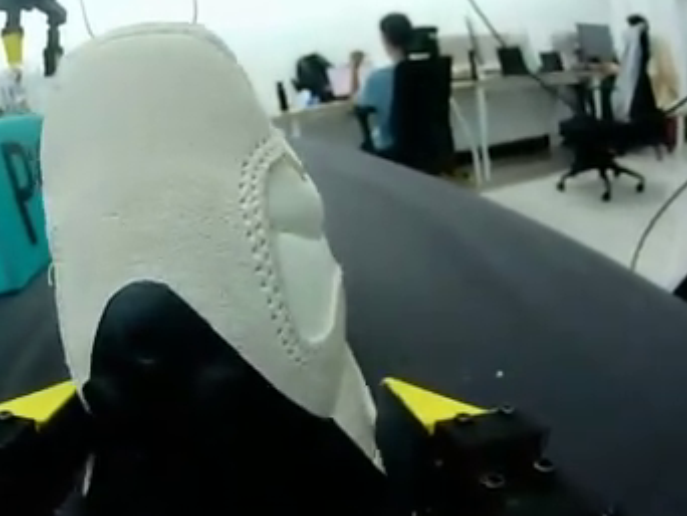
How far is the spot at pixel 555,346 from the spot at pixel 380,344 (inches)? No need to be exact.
The segment joining the spot at pixel 555,346 and the spot at pixel 380,344 has a length of 3 inches.

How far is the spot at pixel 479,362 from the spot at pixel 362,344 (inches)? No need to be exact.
The segment joining the spot at pixel 479,362 and the spot at pixel 362,344 has a length of 2 inches.

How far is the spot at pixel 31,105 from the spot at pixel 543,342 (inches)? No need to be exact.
The segment joining the spot at pixel 31,105 and the spot at pixel 543,342 has a length of 139 inches.

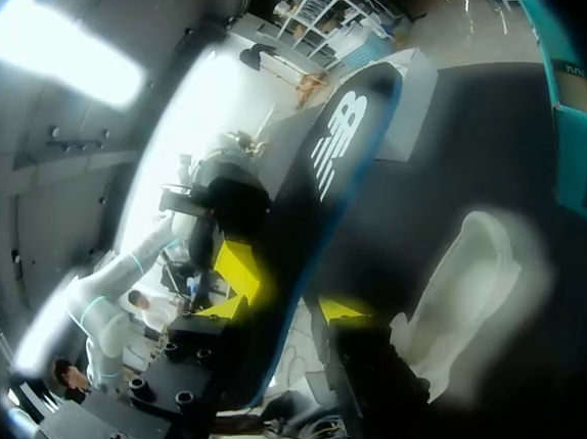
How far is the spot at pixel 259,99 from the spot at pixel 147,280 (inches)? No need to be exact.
The segment joining the spot at pixel 259,99 and the spot at pixel 147,280 has a length of 187 inches.

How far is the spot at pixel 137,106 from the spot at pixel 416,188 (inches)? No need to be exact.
The segment joining the spot at pixel 137,106 and the spot at pixel 416,188 has a length of 180 inches.

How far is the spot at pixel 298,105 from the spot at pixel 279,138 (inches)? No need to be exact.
The segment joining the spot at pixel 298,105 and the spot at pixel 279,138 has a length of 140 inches.

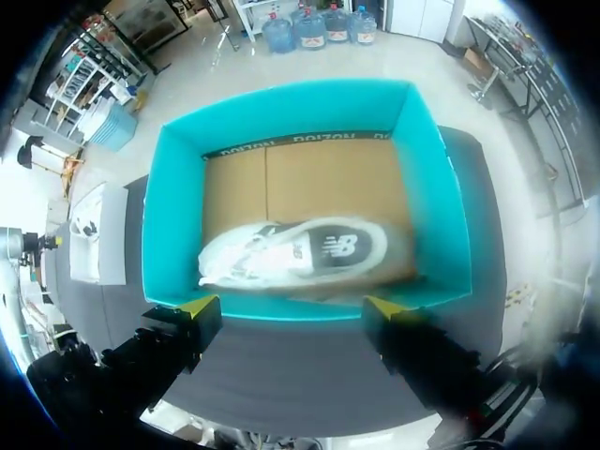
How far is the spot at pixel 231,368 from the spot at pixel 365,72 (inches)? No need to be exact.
The segment joining the spot at pixel 231,368 and the spot at pixel 365,72 has a length of 78 inches.

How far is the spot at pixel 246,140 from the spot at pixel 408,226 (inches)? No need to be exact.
The segment joining the spot at pixel 246,140 and the spot at pixel 408,226 has a length of 13 inches.

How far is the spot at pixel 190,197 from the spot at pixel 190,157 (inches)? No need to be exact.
The segment joining the spot at pixel 190,197 and the spot at pixel 190,157 has a length of 3 inches.

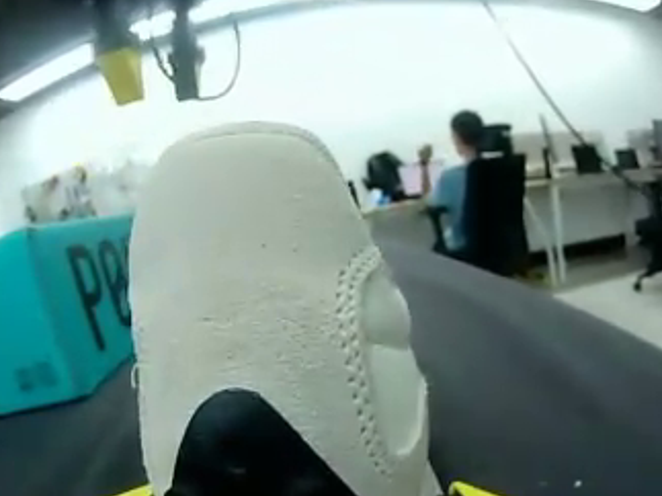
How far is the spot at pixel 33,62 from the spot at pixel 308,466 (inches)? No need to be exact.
The segment joining the spot at pixel 33,62 and the spot at pixel 308,466 has a length of 142 inches.

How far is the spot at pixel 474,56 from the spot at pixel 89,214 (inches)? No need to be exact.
The segment joining the spot at pixel 474,56 and the spot at pixel 89,214 has a length of 133 inches.

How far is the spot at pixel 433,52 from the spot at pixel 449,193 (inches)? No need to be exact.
The segment joining the spot at pixel 433,52 and the spot at pixel 449,193 has a length of 66 inches.

